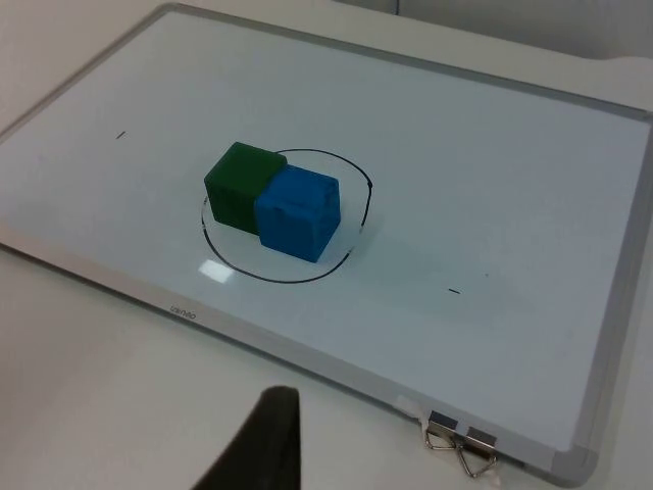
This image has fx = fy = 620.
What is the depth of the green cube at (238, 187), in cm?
51.3
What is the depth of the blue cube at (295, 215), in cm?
48.3
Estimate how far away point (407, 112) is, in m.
0.613
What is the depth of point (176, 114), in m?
0.626
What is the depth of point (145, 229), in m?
0.524
